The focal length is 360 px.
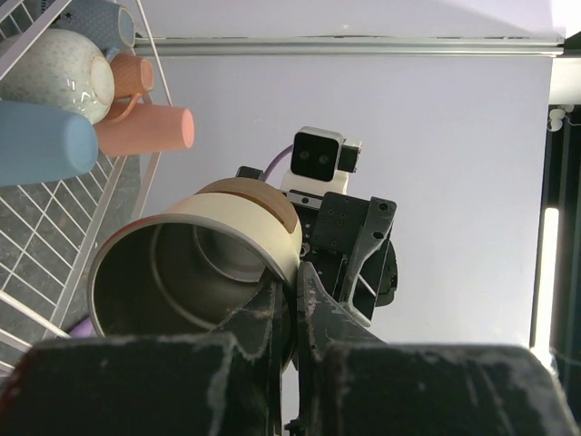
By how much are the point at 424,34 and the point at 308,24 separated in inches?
10.01

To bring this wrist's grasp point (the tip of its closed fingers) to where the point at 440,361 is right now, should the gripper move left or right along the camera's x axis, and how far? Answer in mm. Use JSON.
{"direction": "right", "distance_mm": 16}

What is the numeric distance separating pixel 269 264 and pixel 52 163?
268 mm

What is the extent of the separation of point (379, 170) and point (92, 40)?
0.608 meters

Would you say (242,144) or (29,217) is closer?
(29,217)

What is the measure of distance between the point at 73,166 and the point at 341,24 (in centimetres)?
60.2

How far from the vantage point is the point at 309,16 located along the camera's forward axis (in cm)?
67.6

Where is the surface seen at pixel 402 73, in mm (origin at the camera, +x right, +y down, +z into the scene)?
(242, -327, 800)

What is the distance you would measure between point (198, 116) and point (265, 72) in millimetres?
184

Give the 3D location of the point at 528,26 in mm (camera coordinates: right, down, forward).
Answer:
(472, -386, 710)

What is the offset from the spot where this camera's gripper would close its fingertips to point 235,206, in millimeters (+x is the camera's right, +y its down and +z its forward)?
(-21, -23, -15)

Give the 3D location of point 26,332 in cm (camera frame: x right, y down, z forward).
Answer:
(-34.0, 14.6, 44.3)

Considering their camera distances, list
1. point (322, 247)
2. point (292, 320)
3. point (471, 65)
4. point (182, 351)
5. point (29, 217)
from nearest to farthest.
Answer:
point (182, 351), point (292, 320), point (322, 247), point (29, 217), point (471, 65)

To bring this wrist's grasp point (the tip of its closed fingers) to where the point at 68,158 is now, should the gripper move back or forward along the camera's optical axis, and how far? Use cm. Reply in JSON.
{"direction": "forward", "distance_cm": 14.7}

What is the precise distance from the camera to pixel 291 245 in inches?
5.71

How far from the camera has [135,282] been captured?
0.149 meters

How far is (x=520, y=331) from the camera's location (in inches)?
34.14

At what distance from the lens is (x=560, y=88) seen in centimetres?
154.8

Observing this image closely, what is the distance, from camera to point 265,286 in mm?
110

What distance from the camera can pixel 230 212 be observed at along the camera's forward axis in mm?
128

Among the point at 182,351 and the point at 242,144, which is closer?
the point at 182,351

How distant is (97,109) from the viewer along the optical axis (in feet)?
1.235

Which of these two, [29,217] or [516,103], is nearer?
[29,217]

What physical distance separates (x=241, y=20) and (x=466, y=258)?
2.385ft

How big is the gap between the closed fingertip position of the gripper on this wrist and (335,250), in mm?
138

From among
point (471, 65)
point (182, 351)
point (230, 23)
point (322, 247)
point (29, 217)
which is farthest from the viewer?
point (471, 65)

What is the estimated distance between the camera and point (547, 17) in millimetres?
676
